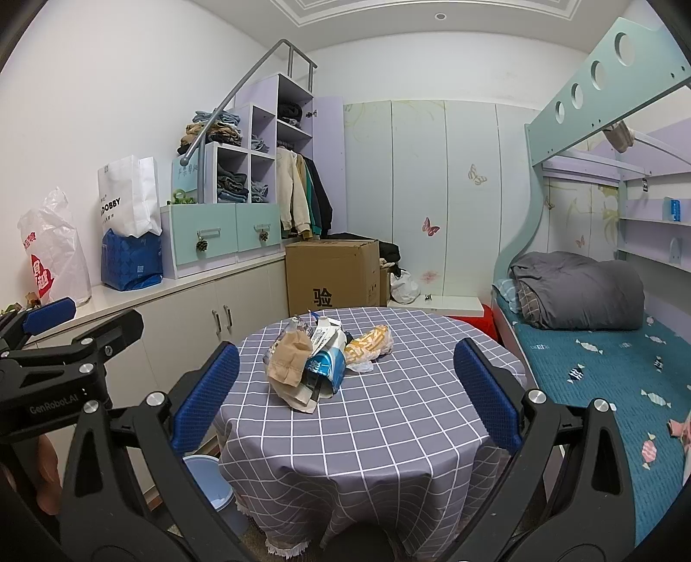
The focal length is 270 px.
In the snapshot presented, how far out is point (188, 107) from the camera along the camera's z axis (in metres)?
1.14

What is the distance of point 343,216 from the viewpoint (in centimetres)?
192.5

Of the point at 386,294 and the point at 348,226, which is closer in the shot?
the point at 386,294

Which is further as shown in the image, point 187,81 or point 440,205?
point 440,205

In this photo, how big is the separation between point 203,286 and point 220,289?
95 mm

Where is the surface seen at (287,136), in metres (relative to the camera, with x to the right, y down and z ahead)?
(-0.425, -0.945, 1.736)

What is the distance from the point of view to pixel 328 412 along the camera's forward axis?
336 mm

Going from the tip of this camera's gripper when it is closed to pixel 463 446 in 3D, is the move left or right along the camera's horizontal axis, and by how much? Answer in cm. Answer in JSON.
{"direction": "right", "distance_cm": 14.1}

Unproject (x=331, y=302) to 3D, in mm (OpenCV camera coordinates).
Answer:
(-74, 181, 1370)

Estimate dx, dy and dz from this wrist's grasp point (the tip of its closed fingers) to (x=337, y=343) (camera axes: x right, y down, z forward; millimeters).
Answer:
(-15, 86, 286)

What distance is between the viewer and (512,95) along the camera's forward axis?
1.39 m

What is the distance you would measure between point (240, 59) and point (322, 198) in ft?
4.27

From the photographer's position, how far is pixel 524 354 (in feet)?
3.00

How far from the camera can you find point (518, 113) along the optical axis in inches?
55.34

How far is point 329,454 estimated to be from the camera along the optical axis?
25.5 centimetres

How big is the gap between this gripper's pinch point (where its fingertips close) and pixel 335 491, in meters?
0.23

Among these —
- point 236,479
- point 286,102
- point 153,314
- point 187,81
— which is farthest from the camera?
point 286,102

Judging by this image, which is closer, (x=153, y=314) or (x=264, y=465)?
(x=264, y=465)

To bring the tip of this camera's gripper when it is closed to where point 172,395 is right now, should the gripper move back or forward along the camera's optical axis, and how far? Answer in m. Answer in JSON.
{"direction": "back", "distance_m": 0.060}

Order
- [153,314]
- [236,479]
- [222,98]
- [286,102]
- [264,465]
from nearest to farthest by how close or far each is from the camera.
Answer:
[264,465] → [236,479] → [153,314] → [222,98] → [286,102]

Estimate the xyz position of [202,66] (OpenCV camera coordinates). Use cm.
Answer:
(-90.8, -126.3, 113.9)

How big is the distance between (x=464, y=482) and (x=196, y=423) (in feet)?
1.10

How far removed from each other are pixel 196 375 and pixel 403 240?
1.88 meters

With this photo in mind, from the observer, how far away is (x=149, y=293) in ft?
2.29

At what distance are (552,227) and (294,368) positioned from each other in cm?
195.2

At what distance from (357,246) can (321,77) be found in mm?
1642

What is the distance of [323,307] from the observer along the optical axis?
1.39 meters
